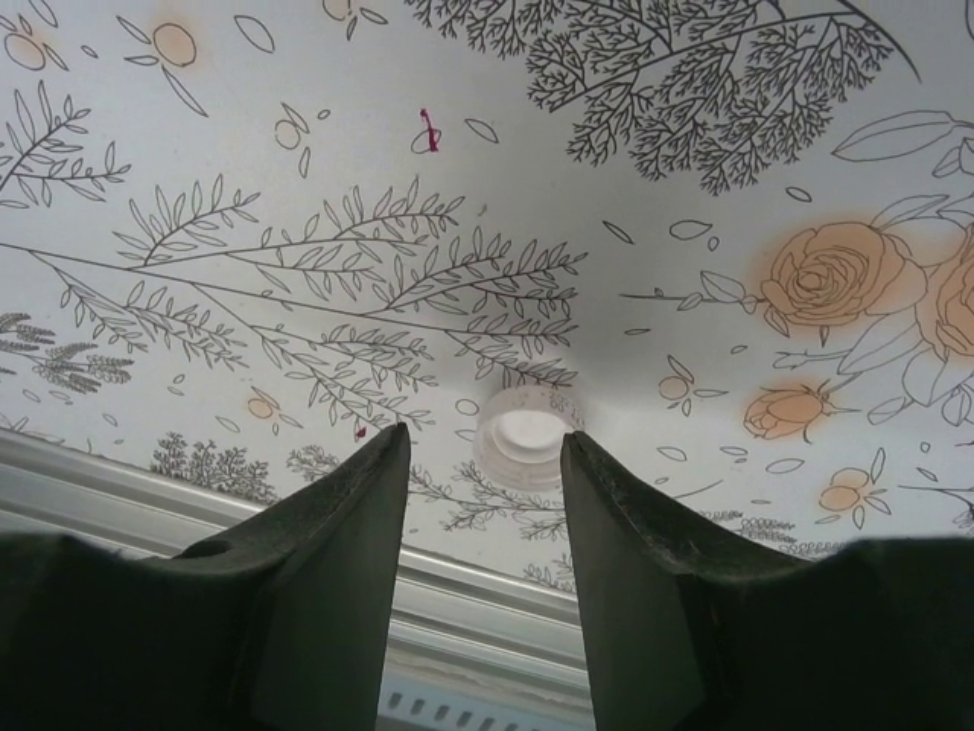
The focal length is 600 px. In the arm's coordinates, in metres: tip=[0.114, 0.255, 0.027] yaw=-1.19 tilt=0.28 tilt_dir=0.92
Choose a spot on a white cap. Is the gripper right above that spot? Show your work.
White cap: at (527, 433)
Spot straight below the gripper: (493, 394)
Gap right in the picture ≈ 0.010 m
Gap up in the picture ≈ -0.013 m
Picture right, in the arm's axes = (cos(yaw), sin(yaw)) = (cos(-1.19), sin(-1.19)) = (0.372, -0.928)
Picture up, in the arm's axes = (-sin(yaw), cos(yaw)) = (0.928, 0.372)
Move = gap right × picture right + gap up × picture up = 0.010 × (0.372, -0.928) + (-0.013) × (0.928, 0.372) = (-0.008, -0.014) m
New position = tip + move = (0.114, 0.255) + (-0.008, -0.014) = (0.106, 0.241) m
Distance to move = √((-0.008)² + (-0.014)²) = 0.016 m
Lined up (within 0.02 m)? 0.016 < 0.02, so yes
